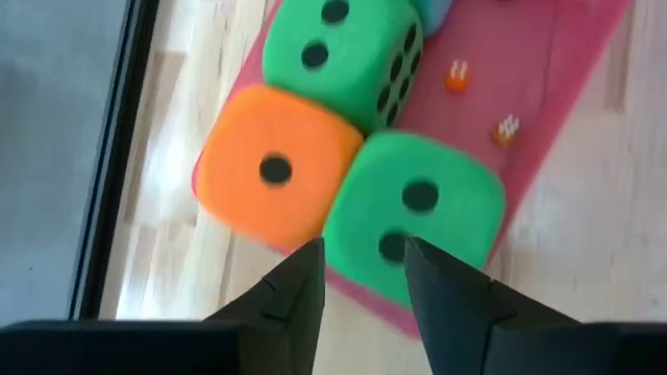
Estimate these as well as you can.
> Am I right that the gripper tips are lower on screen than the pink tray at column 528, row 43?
Yes
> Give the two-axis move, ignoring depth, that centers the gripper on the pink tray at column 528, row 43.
12 cm to the right, 7 cm up
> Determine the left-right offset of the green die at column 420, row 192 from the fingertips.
3 cm to the right
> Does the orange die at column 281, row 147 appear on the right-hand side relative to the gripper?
No
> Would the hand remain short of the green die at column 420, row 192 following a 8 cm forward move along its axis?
No
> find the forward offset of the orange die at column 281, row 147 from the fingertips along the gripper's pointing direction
Approx. 8 cm
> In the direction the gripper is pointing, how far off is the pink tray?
Approx. 15 cm
